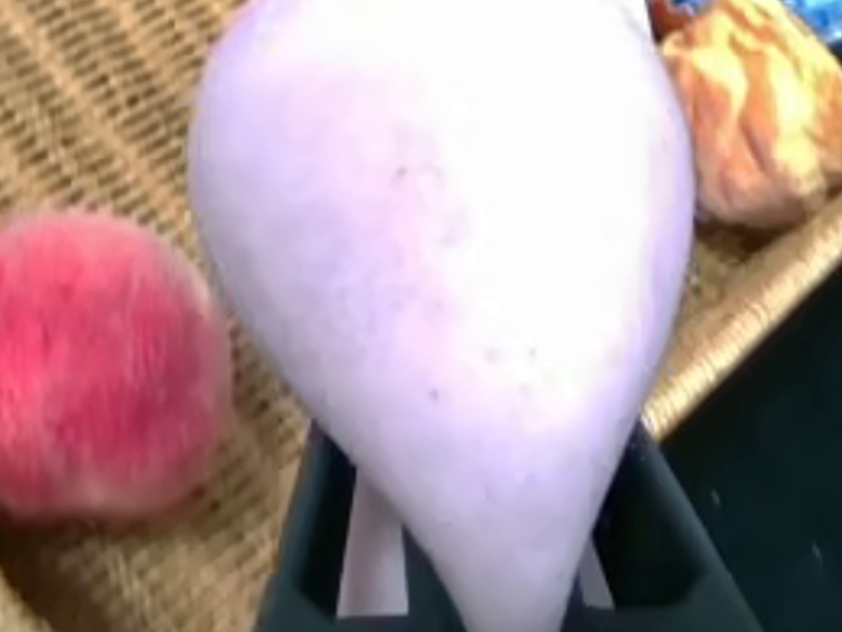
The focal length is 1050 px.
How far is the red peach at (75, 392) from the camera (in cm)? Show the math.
True size ≈ 6.4 cm
Opposite edges: (69, 209), (80, 520)
Size in the image = √((80 − 69)² + (520 − 209)²) = 311 px
Depth = focal length × true size / size in the image = 1050 × 6.4 / 311 = 21.6 cm
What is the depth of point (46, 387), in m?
0.20
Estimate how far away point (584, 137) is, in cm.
7.7
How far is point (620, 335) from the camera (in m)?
0.08
